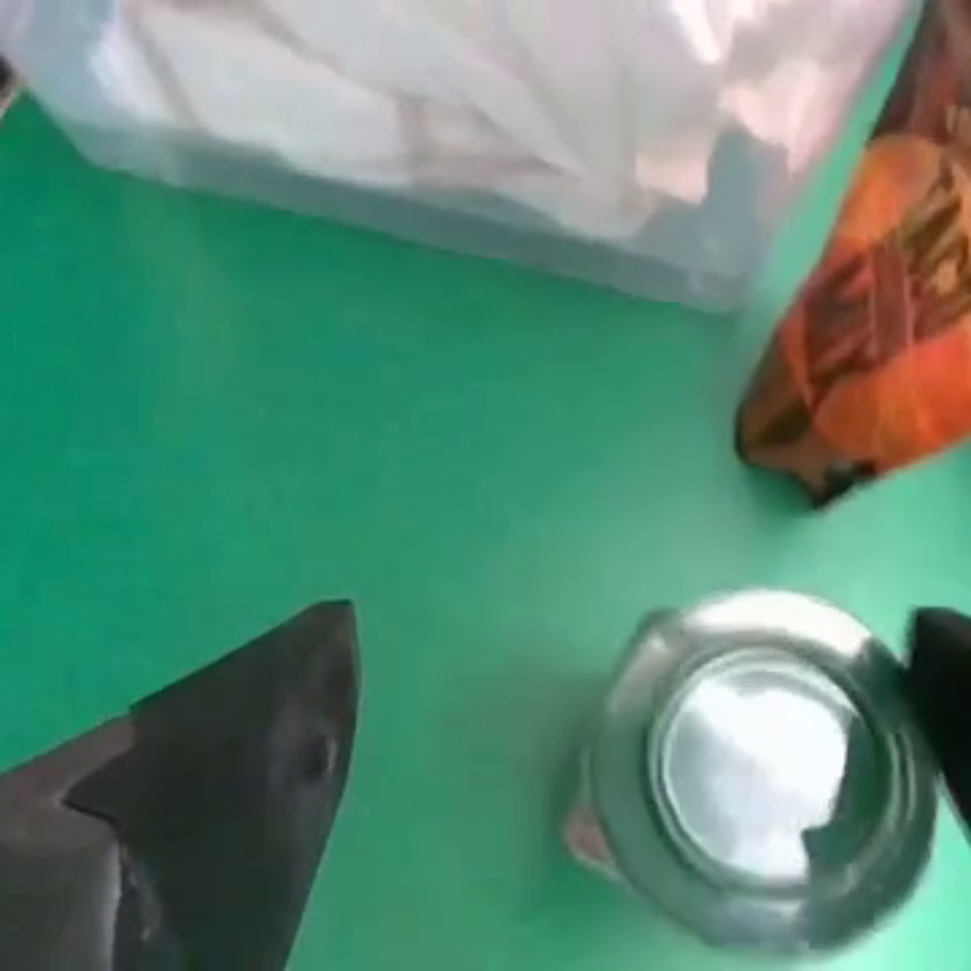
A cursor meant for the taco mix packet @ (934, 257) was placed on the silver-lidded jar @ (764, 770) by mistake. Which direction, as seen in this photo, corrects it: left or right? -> Right
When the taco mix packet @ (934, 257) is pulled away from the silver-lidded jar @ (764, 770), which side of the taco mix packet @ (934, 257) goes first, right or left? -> Right
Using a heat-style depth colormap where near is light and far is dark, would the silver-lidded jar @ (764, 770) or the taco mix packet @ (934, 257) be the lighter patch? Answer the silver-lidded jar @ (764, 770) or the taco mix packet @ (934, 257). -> The silver-lidded jar
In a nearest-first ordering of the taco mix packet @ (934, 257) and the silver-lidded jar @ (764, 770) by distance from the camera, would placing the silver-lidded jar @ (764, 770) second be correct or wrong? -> Wrong
